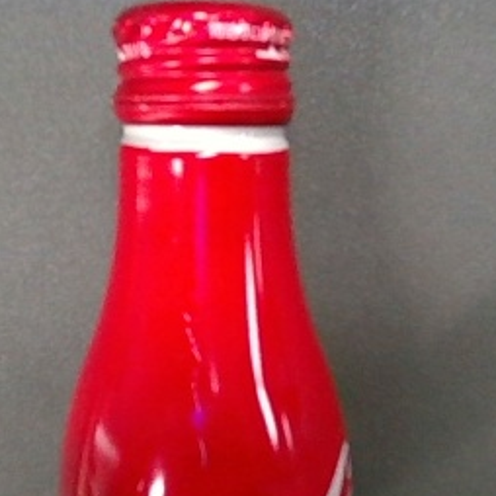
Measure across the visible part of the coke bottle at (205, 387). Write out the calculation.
Physical size ≈ 4.2 cm
Opposite edges: (77, 387), (334, 387)
Size in pixels = 334 - 77 = 257 px
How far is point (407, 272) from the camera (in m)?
0.148
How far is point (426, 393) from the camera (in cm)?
15.3
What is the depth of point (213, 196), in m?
0.112
